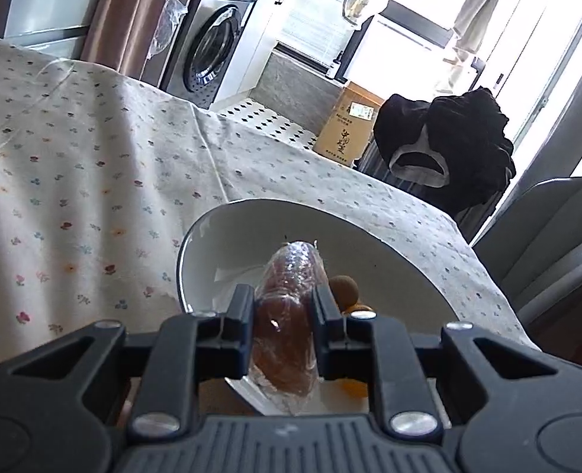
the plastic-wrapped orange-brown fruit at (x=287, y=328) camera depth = 128 mm.
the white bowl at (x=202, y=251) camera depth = 255 mm.
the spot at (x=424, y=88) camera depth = 2455 mm.
